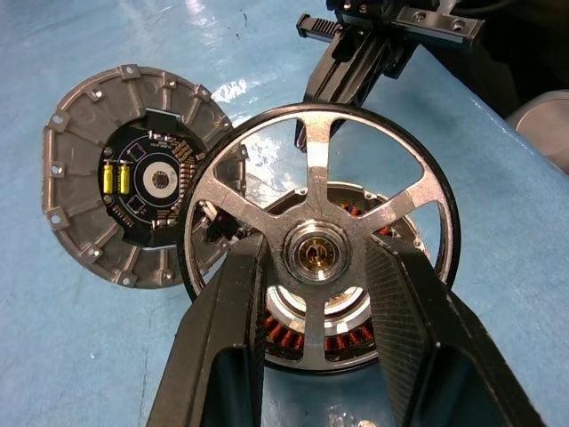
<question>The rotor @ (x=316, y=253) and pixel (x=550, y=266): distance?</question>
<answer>13.8 centimeters</answer>
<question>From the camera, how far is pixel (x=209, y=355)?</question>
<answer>6.2 centimeters</answer>
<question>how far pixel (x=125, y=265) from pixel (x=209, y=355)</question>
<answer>8.9 centimeters</answer>
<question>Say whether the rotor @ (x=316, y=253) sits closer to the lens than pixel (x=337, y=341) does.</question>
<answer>Yes</answer>
